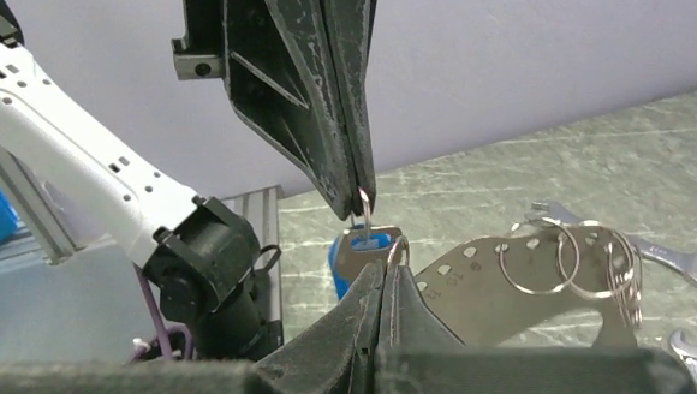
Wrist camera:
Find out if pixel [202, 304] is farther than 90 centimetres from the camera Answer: no
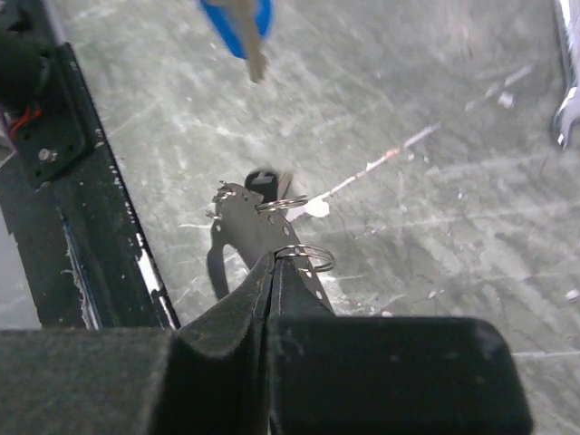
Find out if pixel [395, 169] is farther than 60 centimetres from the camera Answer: no
